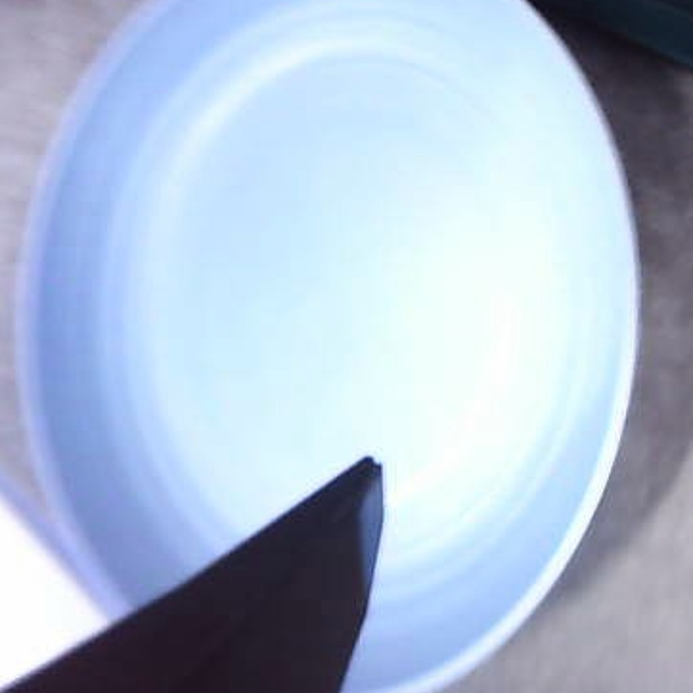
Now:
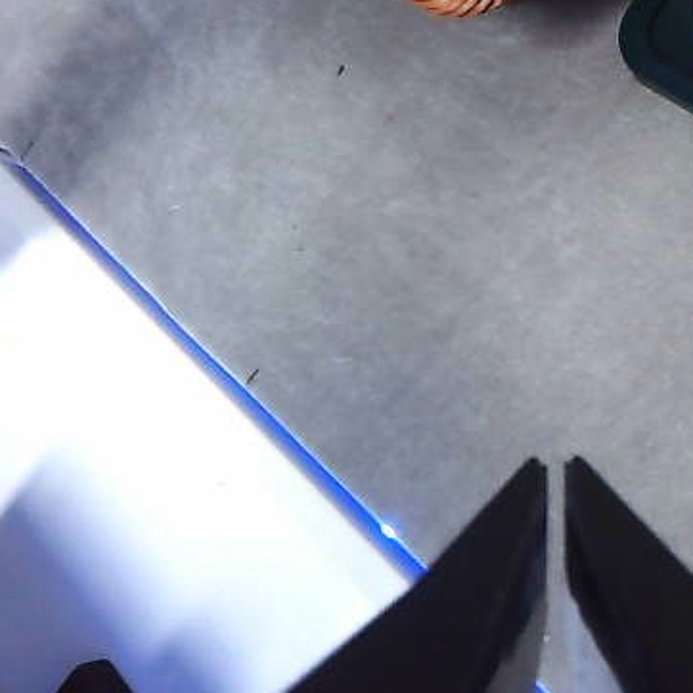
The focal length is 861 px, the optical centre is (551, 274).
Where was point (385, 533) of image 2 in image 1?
hidden
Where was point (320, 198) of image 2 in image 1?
[29, 190]
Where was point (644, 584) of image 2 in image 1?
on the gripper
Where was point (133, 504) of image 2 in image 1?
out of view
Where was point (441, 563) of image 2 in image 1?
on the gripper
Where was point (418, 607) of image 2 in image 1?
on the gripper
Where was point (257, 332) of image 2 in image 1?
out of view
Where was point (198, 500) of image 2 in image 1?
out of view
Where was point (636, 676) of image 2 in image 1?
on the gripper
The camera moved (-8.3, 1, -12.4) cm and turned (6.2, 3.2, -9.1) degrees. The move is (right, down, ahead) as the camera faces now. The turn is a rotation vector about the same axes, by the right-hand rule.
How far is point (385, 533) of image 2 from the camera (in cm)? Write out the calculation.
Same point in image 1: hidden, so can't triangulate
Depth by eye ≈ 37.1 cm
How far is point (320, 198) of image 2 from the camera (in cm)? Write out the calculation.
Same point in image 1: (29, 190)
Lens distortion: small
Without the rotation = (29, 190) rotated by (-6.2, -3.2, 9.1) degrees = (-20, 194)
Disparity in x = -20 - 320 = -340 px
Pixels from centre = -20 - 551 = -571 px
Depth = (focal length · move right - pixels from centre · move ahead) / disparity = (861 · (-8.3) - (-571) · (-12.4)) / (-340) = (-7146.3 - 7080.4) / (-340) = -14226.7 / (-340) = 41.8 cm
